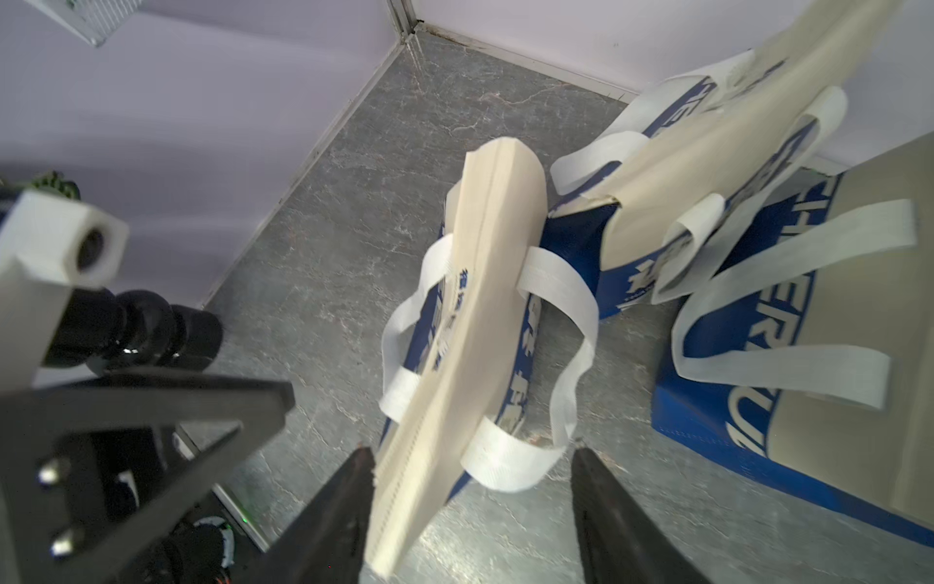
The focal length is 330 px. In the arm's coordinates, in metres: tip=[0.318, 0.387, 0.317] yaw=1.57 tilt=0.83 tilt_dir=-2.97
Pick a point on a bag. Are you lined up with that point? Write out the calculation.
Bag: pixel (844, 455)
Going straight down, the gripper lands at: (498, 447)
Gap right in the image ~ 0.162 m
Gap up in the image ~ -0.001 m
Image right, in the arm's axes = (cos(yaw), sin(yaw)) = (cos(1.57), sin(1.57)) = (0.001, 1.000)
Image up, in the arm's axes = (-sin(yaw), cos(yaw)) = (-1.000, 0.001)
Move = gap right * image right + gap up * image up = 0.162 * (0.001, 1.000) + (-0.001) * (-1.000, 0.001) = (0.001, 0.162) m
Goal = tip + move = (0.318, 0.387) + (0.001, 0.162) = (0.319, 0.549) m
Length of the move = sqrt(0.001**2 + 0.162**2) = 0.162 m
Lined up (within 0.02 m)? 0.162 >= 0.02, so no
